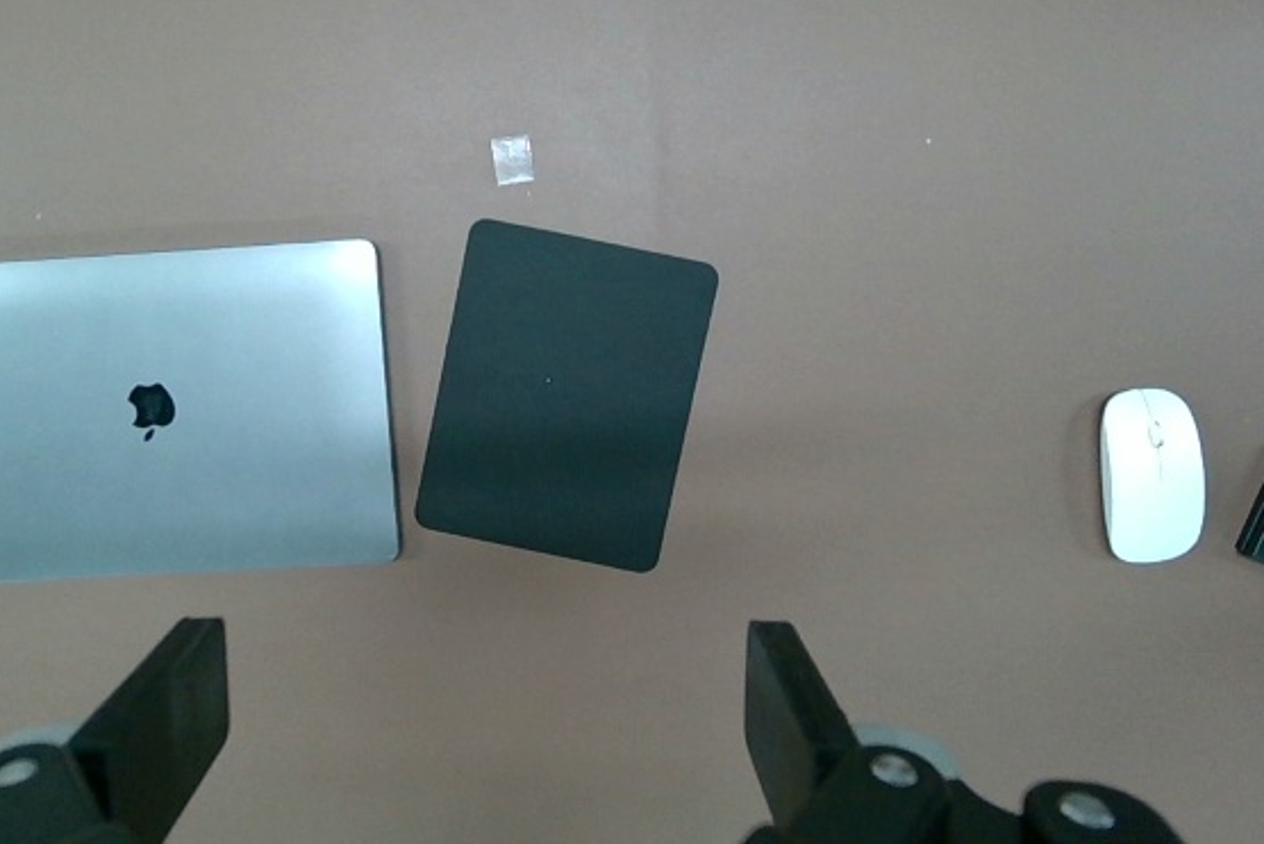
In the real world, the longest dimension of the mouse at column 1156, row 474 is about 4 inches.
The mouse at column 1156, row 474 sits 21 inches from the camera.
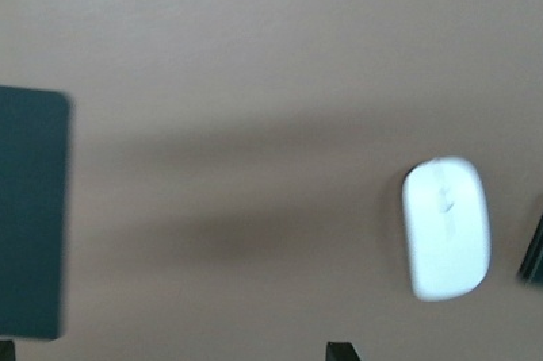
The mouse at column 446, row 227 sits 16 inches from the camera.
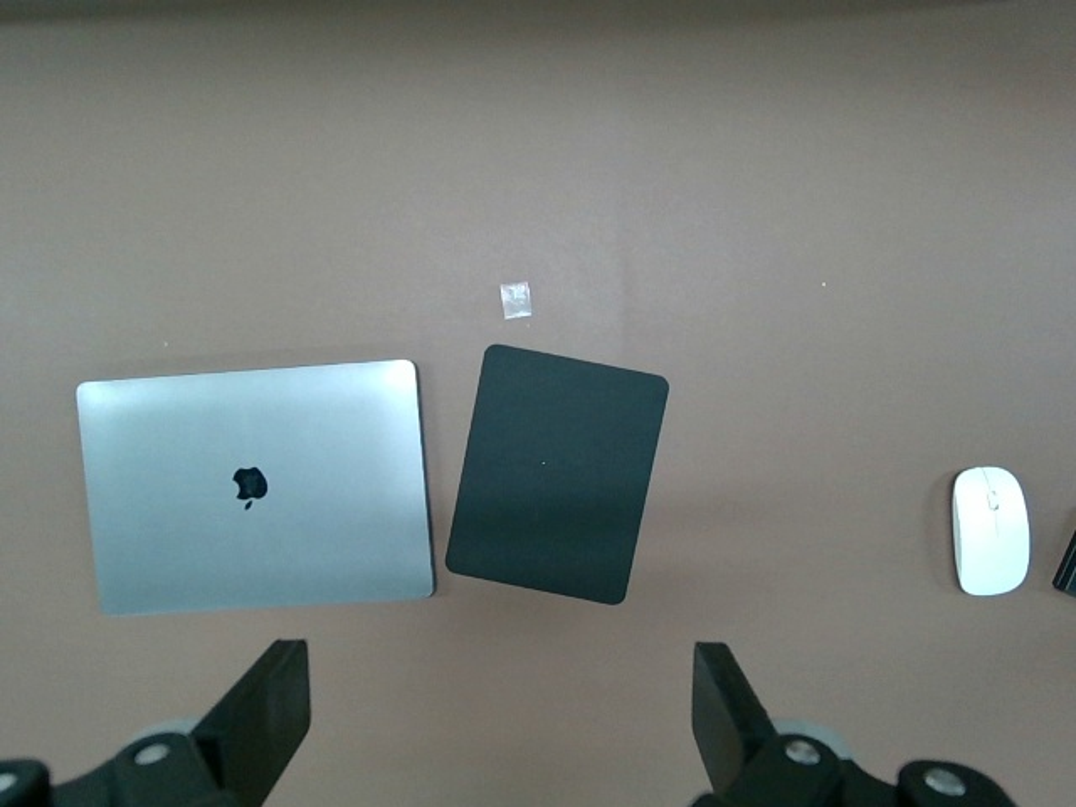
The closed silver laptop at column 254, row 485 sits 22 inches from the camera.
